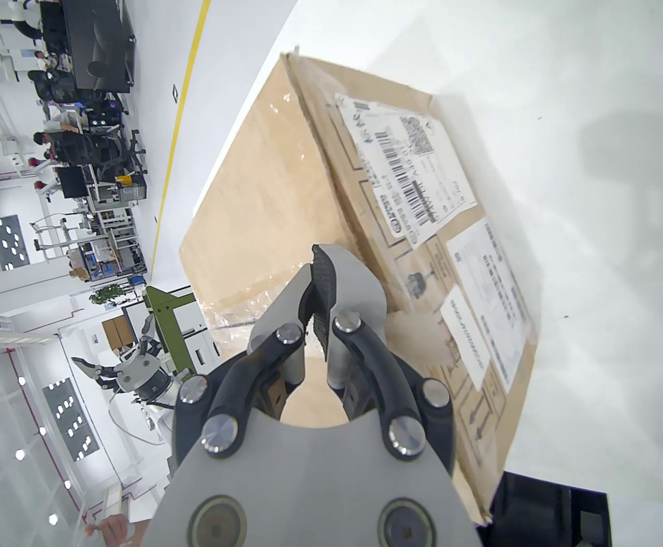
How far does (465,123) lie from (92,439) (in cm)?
755.2

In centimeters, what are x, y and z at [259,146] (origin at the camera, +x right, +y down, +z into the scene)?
(-3.4, -6.5, 13.7)

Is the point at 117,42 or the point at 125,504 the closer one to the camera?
the point at 117,42

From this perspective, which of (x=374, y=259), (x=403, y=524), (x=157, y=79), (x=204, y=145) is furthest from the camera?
(x=157, y=79)

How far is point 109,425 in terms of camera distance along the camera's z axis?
15.666 feet

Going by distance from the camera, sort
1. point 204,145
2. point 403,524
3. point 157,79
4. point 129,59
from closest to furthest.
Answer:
1. point 403,524
2. point 204,145
3. point 157,79
4. point 129,59

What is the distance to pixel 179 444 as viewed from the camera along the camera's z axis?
57 millimetres

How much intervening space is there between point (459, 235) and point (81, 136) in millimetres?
4861

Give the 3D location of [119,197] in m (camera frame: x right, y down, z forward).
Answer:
(-3.155, -1.027, 3.761)

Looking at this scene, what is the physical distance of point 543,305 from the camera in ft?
0.634

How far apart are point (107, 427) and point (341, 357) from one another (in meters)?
7.257

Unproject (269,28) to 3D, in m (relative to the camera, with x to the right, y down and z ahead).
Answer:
(-0.240, -1.117, 1.106)

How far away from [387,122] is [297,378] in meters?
0.144

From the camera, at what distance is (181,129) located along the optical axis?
220.3cm

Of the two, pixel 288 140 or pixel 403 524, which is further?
pixel 288 140

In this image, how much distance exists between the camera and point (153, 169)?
3.277 m

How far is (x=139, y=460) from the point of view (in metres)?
4.886

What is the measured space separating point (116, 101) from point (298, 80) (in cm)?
498.1

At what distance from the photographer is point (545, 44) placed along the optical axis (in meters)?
0.140

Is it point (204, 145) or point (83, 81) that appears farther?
point (83, 81)

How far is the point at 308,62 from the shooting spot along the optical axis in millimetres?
114

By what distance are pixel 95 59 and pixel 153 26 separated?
96.6 centimetres

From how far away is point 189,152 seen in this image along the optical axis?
2.200m
